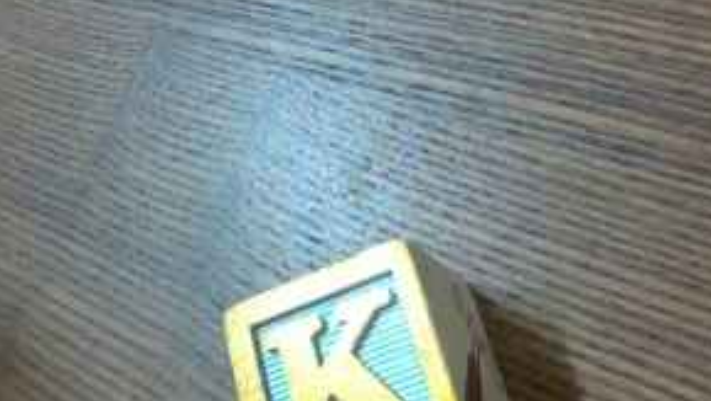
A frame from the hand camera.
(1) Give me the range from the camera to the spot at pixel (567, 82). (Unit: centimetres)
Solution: 13.5cm
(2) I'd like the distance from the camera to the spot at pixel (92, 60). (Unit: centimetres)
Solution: 18.3cm
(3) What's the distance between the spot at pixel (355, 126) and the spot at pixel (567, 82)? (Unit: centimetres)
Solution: 3.9cm
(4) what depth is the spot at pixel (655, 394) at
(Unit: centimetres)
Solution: 11.6cm
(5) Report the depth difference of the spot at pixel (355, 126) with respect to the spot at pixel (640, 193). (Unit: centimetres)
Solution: 2.5cm
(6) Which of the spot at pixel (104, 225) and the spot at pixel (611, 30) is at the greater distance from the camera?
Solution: the spot at pixel (104, 225)
